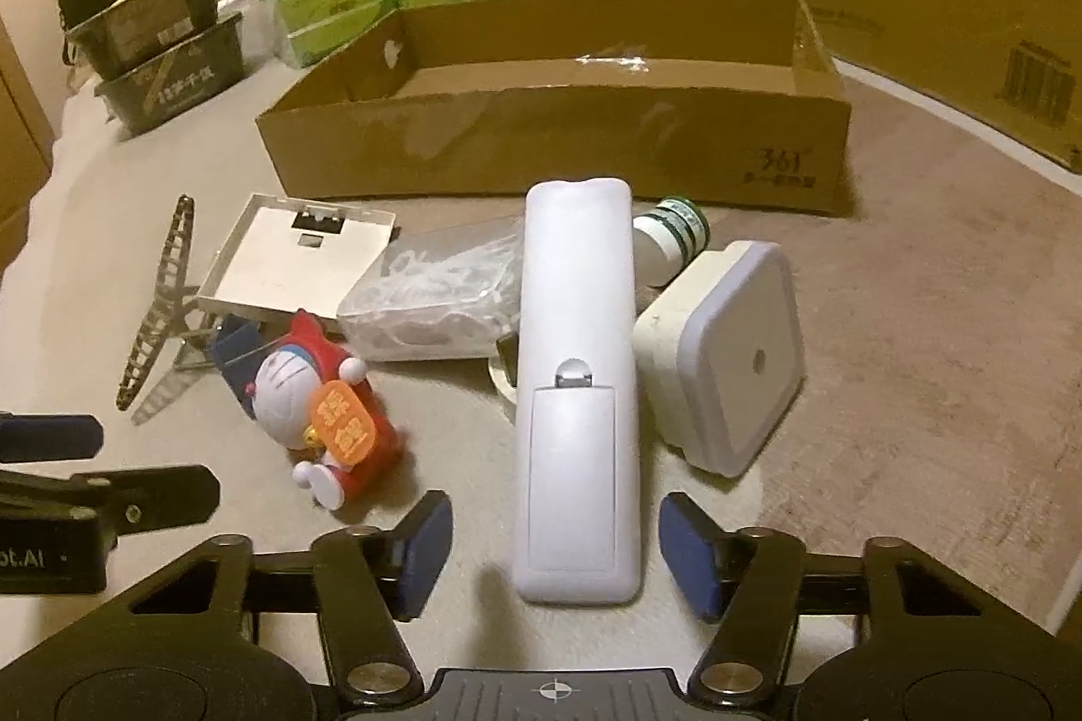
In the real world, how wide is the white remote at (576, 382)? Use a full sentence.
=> From the image, the width of the white remote at (576, 382) is estimated at 3.7 centimetres.
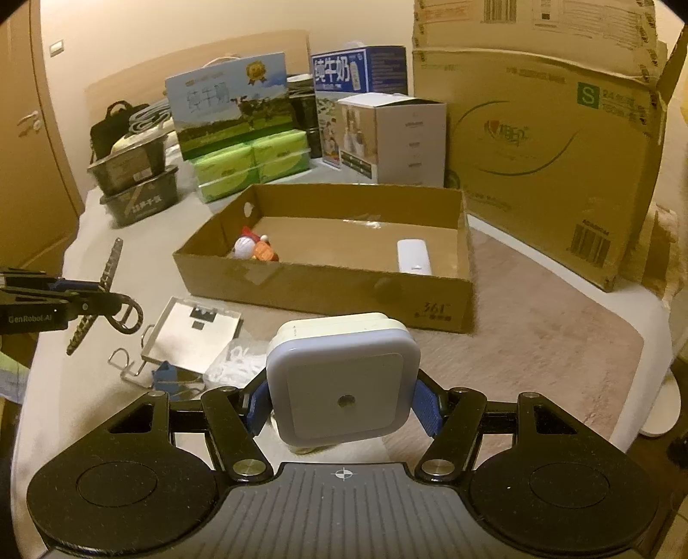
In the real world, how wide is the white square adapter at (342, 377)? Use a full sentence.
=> From the image, the width of the white square adapter at (342, 377) is estimated at 5.2 centimetres.
